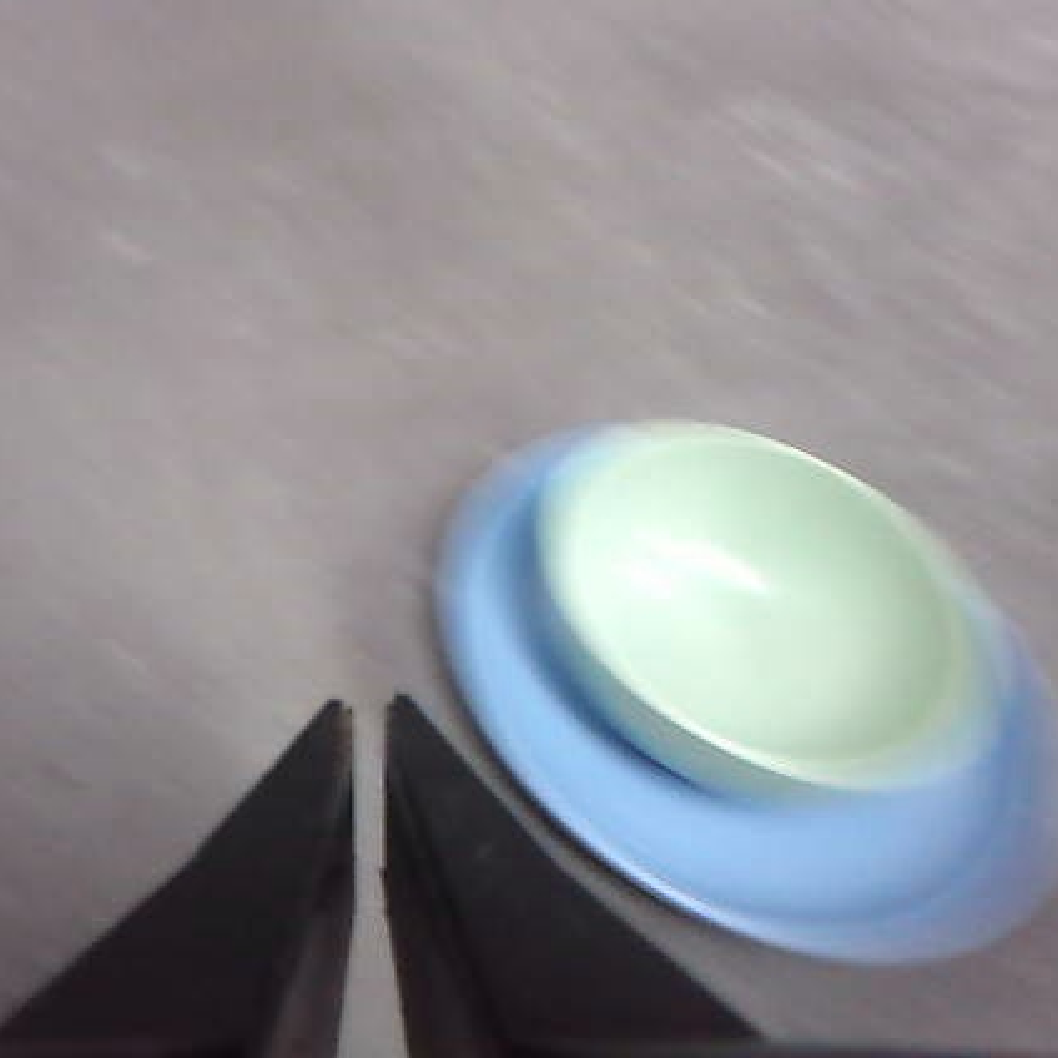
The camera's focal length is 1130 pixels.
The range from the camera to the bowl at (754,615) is forty-two centimetres.
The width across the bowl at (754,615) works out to fourteen centimetres.
